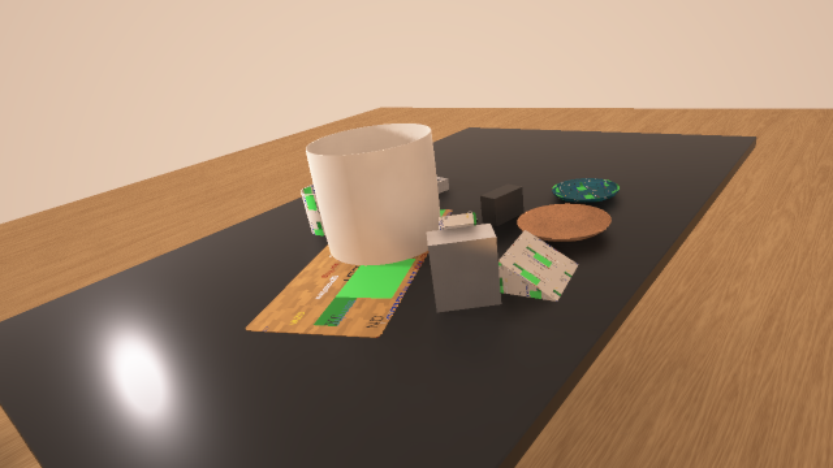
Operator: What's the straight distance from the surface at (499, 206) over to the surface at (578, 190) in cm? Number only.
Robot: 23.2
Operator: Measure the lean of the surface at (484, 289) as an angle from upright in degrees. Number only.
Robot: 0
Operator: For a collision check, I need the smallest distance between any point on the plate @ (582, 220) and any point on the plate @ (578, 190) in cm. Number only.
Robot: 4.1
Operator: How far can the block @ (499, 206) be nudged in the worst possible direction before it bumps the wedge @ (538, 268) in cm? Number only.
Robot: 15.3
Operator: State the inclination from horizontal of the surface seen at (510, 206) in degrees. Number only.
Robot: 90
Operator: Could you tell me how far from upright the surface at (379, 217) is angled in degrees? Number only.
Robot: 1
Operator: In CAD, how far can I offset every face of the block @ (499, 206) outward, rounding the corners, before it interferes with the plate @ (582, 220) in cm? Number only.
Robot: 3.4
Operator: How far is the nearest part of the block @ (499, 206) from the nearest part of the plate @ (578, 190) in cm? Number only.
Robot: 8.6
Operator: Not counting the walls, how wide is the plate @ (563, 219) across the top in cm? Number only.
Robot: 16.1
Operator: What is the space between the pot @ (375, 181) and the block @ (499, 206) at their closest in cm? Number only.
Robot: 8.3
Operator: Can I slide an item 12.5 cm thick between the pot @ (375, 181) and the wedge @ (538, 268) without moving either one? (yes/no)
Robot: Yes
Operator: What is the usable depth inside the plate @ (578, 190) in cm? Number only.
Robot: 1.2
